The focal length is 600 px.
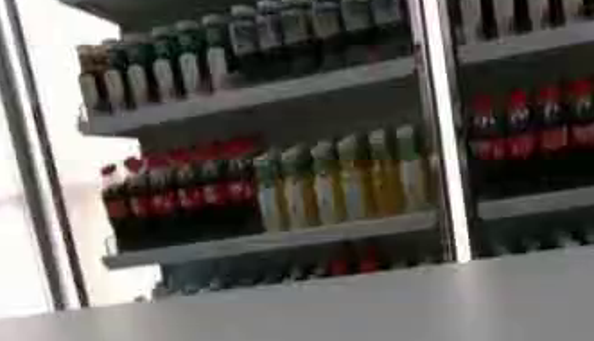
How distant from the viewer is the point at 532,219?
149.6 cm

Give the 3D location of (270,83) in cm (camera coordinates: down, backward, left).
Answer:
(-21.3, -153.1, 6.4)

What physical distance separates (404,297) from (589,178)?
0.921 metres

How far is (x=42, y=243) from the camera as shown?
7.843ft

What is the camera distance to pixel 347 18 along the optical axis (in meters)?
1.452

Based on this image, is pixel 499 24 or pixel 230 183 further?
pixel 230 183

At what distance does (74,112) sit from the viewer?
231.7 cm

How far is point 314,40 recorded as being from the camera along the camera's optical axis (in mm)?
1493

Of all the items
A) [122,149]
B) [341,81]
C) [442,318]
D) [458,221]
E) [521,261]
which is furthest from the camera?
[122,149]

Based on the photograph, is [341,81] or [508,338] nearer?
[508,338]

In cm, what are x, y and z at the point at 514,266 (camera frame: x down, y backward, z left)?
(9.8, -58.9, -22.4)

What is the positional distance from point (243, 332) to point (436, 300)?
0.603 ft

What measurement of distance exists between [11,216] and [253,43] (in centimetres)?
149.2

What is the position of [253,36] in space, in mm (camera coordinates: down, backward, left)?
(-322, -1518, 101)

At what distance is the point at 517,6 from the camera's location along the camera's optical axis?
4.471 ft

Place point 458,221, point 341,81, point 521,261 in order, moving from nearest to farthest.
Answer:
1. point 521,261
2. point 458,221
3. point 341,81

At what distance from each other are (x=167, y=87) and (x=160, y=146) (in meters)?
0.387

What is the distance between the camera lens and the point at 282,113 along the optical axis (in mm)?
1805

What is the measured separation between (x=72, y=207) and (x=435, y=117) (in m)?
1.627

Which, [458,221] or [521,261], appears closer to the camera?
[521,261]

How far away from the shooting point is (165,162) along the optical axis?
5.360 ft

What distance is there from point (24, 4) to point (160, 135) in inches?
34.14

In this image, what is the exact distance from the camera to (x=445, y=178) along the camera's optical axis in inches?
49.32
